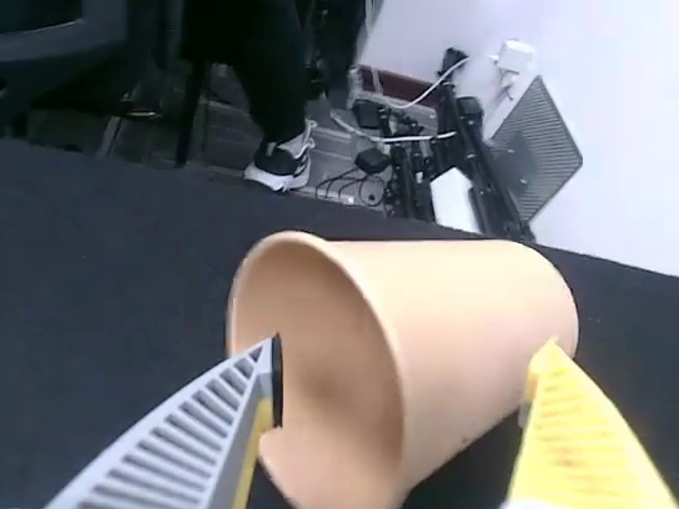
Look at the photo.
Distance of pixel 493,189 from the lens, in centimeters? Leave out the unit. 134
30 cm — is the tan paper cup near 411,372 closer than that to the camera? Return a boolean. true
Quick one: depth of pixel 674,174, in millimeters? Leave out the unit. 852
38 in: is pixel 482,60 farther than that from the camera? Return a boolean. true
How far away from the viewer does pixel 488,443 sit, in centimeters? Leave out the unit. 19
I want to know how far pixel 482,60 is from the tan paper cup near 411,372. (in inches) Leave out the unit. 62
